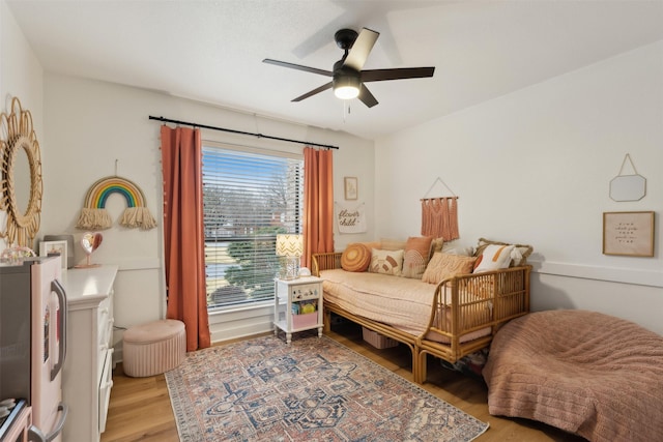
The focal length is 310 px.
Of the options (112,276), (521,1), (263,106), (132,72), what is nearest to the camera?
(521,1)

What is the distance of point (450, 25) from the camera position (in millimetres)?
1929

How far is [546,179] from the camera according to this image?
2699 mm

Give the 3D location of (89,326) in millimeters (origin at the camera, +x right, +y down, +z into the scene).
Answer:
(-1119, 489, 1431)

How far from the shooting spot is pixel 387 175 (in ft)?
14.2

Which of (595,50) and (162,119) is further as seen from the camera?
(162,119)

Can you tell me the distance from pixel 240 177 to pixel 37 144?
164 centimetres

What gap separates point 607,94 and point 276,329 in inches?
143

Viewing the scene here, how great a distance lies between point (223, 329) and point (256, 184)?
162 cm

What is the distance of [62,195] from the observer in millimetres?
2559

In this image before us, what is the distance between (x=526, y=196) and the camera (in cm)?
283

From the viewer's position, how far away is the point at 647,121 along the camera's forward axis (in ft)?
7.15

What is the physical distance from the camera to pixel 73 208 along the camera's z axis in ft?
8.50

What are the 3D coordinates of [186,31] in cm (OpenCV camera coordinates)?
(-93, -121, 198)

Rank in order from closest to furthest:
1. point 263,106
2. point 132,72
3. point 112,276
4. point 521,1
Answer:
point 521,1 → point 112,276 → point 132,72 → point 263,106

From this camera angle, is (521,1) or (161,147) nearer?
(521,1)

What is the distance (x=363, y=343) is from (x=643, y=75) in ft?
10.3

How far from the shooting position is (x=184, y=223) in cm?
295

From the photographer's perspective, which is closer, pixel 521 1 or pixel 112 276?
pixel 521 1

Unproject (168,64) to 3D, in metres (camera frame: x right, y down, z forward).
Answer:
(-1.26, -1.21, 2.39)

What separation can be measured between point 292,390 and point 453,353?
3.86ft

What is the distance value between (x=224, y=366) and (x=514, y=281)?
2.57m

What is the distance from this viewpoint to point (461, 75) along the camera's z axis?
2564 millimetres
